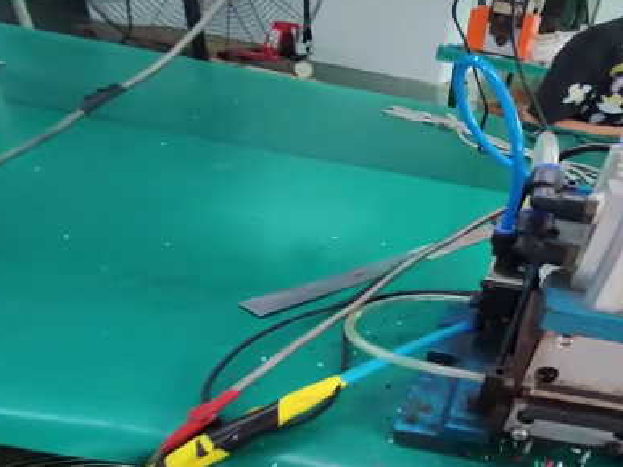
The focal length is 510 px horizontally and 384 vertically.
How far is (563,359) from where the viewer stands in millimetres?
188

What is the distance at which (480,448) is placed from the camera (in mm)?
250

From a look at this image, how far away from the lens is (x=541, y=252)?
0.581 feet

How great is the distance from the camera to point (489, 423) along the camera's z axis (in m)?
0.23

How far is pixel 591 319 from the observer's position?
15.6 centimetres

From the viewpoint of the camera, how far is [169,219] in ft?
1.83

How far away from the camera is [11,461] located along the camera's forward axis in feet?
2.22
